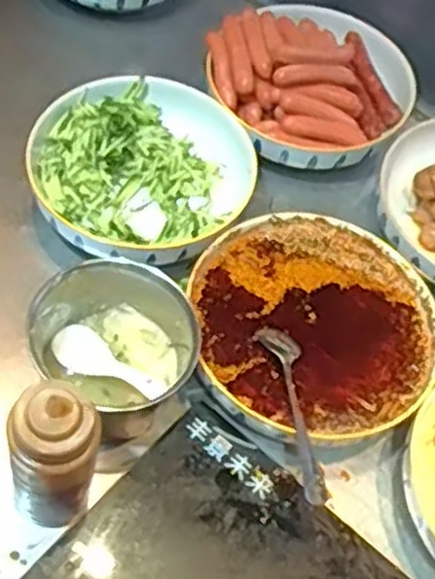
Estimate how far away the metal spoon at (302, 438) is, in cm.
63.6
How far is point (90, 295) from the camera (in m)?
0.62
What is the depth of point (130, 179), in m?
0.77
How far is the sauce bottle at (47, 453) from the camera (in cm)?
56.7
